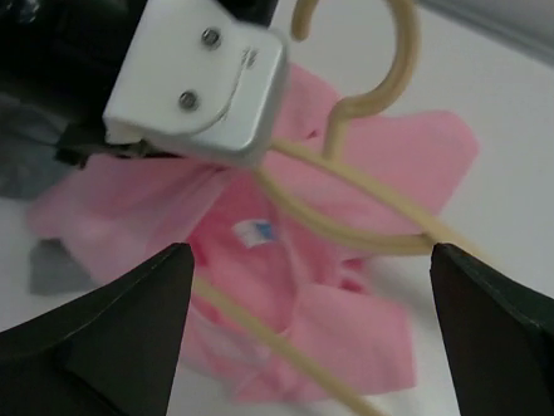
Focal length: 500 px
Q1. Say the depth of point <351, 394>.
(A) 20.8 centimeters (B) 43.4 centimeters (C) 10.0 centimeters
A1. B

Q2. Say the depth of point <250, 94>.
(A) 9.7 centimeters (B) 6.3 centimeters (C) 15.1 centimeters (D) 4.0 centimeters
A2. C

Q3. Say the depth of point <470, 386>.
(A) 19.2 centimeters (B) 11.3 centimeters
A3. B

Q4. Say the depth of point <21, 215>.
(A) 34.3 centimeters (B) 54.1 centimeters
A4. B

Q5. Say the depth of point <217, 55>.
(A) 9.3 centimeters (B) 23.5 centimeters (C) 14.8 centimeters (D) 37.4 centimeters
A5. C

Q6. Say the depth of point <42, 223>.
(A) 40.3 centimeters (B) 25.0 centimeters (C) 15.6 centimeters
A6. A

